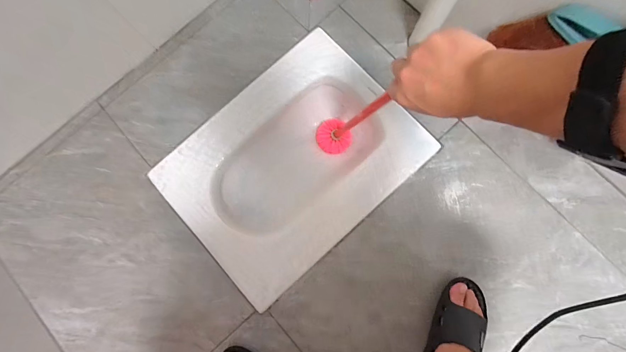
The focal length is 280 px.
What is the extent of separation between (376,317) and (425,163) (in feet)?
1.12

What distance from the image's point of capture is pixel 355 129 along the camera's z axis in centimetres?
73.7

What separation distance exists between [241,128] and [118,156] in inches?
11.44

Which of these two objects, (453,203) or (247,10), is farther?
(247,10)

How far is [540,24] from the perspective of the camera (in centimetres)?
45.1

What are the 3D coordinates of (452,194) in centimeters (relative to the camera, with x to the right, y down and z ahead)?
(30.4, 4.1, 60.4)

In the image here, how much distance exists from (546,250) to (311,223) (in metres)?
0.49

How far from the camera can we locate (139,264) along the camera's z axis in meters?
0.60

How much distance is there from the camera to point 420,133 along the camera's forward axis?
62.7cm

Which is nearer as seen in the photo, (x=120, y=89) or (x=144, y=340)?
(x=144, y=340)

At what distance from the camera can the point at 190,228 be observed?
0.60m

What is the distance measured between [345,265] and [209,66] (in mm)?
570

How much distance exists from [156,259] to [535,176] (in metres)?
0.84

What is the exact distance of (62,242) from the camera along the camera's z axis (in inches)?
24.52

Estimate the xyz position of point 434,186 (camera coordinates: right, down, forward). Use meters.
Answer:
(0.268, 0.023, 0.608)

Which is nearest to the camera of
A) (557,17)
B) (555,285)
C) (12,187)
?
(557,17)

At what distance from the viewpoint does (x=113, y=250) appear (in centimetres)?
60.5

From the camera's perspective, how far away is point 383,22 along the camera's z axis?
67.3cm

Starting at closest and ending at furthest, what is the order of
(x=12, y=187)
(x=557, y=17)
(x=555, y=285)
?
(x=557, y=17) < (x=555, y=285) < (x=12, y=187)

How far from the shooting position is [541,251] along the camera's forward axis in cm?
57.6

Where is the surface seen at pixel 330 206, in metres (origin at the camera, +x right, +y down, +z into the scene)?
(0.038, 0.067, 0.610)

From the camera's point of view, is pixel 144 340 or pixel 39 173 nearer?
pixel 144 340

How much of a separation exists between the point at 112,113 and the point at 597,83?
32.11 inches
